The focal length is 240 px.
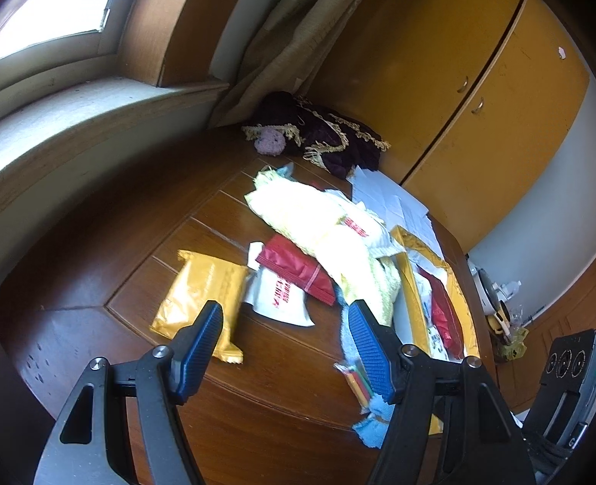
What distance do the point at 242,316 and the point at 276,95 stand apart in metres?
0.393

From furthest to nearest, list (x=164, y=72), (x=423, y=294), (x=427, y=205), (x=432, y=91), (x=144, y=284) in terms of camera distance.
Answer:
(x=427, y=205) > (x=432, y=91) > (x=423, y=294) > (x=164, y=72) > (x=144, y=284)

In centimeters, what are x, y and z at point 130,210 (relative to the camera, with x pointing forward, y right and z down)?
(18.8, -16.5, -3.2)

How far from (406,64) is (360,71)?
14.0cm

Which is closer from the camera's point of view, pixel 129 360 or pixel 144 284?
pixel 129 360

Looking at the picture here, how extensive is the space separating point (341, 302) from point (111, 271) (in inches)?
8.40

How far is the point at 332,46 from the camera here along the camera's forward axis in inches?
18.62

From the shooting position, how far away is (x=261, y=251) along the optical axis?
21.6 cm

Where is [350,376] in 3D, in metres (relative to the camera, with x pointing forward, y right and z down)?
(0.171, 0.045, 0.111)

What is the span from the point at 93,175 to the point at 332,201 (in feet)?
0.831

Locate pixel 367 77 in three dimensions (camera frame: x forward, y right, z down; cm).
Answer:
(52.0, 20.1, -45.8)

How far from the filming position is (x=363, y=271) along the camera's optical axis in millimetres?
188

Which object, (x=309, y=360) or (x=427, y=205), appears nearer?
(x=309, y=360)

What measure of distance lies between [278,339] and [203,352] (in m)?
0.113

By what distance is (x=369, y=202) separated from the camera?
0.469 metres

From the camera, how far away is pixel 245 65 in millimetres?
338

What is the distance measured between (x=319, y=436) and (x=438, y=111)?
760mm

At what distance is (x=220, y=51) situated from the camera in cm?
26.0

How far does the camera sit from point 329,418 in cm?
15.4

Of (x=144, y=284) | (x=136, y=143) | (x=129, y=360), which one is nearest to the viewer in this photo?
(x=129, y=360)

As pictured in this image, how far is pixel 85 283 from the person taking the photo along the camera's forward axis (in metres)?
0.124

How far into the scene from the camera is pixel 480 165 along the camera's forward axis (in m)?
0.557

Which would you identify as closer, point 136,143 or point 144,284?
point 144,284
